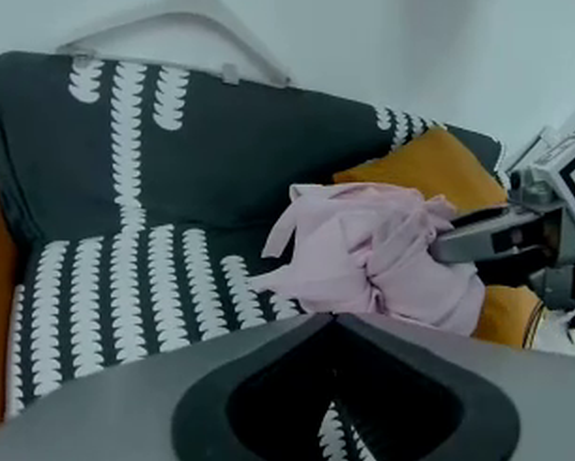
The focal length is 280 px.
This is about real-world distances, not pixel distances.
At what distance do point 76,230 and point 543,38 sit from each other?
4.220ft

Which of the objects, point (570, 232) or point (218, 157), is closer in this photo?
point (570, 232)

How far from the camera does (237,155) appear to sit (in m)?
0.496

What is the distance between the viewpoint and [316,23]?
1.303 ft

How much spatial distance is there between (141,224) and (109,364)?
255 millimetres

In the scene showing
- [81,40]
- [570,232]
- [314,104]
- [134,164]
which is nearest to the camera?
[570,232]

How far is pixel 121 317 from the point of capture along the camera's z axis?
16.75 inches

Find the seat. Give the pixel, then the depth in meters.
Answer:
(139,281), 0.474 meters

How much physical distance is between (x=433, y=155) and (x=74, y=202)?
0.717m

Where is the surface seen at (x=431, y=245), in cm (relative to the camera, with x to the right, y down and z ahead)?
(12.5, 1.6, 23.1)

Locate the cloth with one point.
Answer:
(372, 245)

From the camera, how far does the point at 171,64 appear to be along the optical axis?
0.384 m

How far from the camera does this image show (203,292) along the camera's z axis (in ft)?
1.628

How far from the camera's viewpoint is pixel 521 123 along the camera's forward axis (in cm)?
85.9

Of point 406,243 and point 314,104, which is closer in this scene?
point 406,243

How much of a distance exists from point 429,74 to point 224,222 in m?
0.585

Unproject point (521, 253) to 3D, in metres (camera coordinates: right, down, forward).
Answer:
(0.205, 0.028, 0.205)

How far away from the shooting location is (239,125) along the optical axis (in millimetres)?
464

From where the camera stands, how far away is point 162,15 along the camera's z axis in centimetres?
32.4
